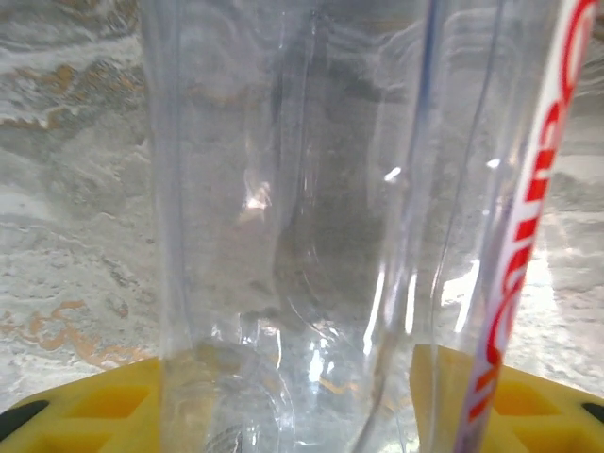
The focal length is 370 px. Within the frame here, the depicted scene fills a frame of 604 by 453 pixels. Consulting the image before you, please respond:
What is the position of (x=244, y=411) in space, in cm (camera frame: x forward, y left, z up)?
(11.8, 2.0, -5.9)

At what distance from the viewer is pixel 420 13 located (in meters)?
0.086

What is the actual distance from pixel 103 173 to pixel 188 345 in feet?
0.179

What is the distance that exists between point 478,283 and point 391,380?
0.040 m

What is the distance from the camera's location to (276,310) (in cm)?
10.6

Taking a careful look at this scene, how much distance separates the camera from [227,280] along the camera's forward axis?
0.341 ft

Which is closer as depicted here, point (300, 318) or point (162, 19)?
point (162, 19)

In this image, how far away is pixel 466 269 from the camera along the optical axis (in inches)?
4.03

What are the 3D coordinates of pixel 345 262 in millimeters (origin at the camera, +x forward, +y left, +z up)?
(102, -11, -10)

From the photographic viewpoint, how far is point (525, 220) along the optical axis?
3.94 inches

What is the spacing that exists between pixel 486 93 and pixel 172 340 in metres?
0.109

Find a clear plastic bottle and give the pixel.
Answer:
[284,189]

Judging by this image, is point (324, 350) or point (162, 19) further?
point (324, 350)

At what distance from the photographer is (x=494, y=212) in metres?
0.098

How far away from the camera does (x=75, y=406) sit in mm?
62

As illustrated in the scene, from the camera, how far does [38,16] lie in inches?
3.41

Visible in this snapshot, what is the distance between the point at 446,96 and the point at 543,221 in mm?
43
